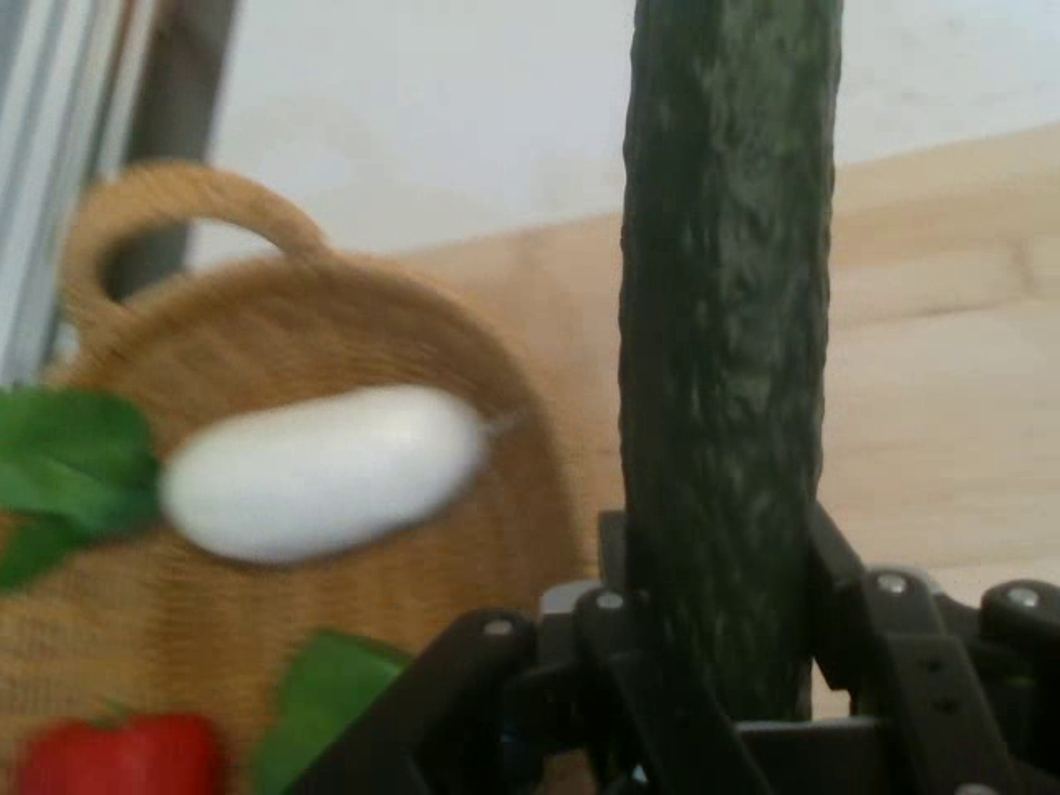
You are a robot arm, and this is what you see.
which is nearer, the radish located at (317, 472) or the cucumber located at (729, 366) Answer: cucumber
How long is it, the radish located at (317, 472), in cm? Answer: 13
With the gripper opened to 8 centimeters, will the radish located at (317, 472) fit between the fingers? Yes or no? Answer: yes
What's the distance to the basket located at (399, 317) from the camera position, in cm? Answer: 40
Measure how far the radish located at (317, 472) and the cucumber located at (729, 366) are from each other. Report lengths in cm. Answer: 25
